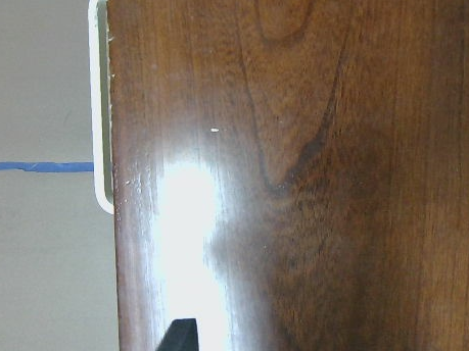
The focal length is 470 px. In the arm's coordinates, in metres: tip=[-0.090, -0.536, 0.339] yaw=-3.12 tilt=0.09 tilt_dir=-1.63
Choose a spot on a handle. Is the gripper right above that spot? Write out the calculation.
Handle: pixel (97, 12)
Going straight down, the gripper lands at: (323, 244)
Gap right in the picture: about -0.163 m
Gap up in the picture: about 0.163 m
Picture right, in the arm's axes = (cos(yaw), sin(yaw)) = (cos(-3.12), sin(-3.12)) = (-1.000, -0.022)
Picture up, in the arm's axes = (-sin(yaw), cos(yaw)) = (0.022, -1.000)
Move = gap right * picture right + gap up * picture up = -0.163 * (-1.000, -0.022) + 0.163 * (0.022, -1.000) = (0.167, -0.159) m
Goal = tip + move = (-0.090, -0.536) + (0.167, -0.159) = (0.077, -0.695) m
Distance to move = sqrt(0.167^2 + (-0.159)^2) = 0.231 m
Lined up (within 0.02 m)? 0.231 >= 0.02, so no
